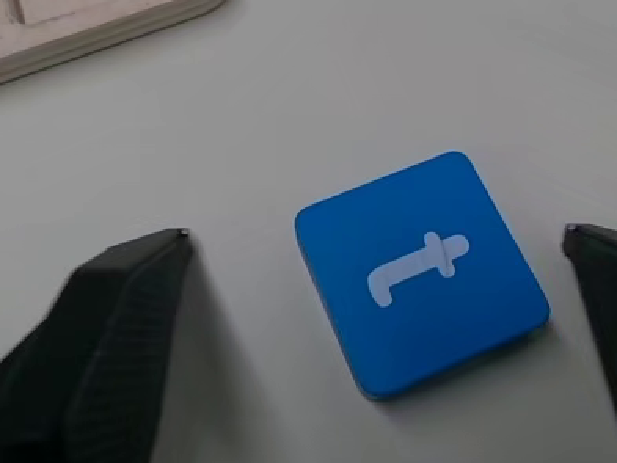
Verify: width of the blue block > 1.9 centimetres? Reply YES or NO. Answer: YES.
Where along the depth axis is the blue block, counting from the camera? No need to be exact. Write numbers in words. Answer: Nine centimetres.
